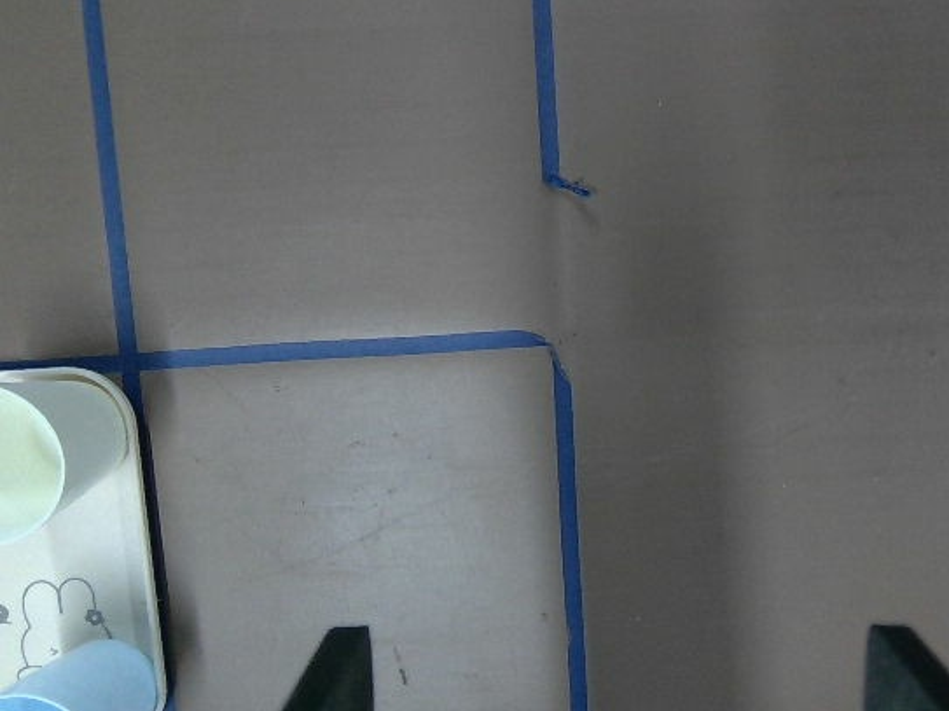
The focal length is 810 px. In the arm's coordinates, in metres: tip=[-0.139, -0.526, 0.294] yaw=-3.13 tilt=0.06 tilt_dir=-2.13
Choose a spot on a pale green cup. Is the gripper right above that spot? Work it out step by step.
Pale green cup: pixel (27, 462)
Spot straight below the gripper: (571, 421)
Offset right in the picture ≈ -0.307 m
Offset up in the picture ≈ -0.015 m
Picture right, in the arm's axes = (cos(yaw), sin(yaw)) = (cos(-3.13), sin(-3.13)) = (-1.000, -0.012)
Picture up, in the arm's axes = (-sin(yaw), cos(yaw)) = (0.012, -1.000)
Move = offset right * picture right + offset up * picture up = -0.307 * (-1.000, -0.012) + (-0.015) * (0.012, -1.000) = (0.307, 0.019) m
Target = tip + move = (-0.139, -0.526) + (0.307, 0.019) = (0.168, -0.507) m
Length of the move = sqrt(0.307^2 + 0.019^2) = 0.308 m
Lined up (within 0.02 m)? 0.308 >= 0.02, so no
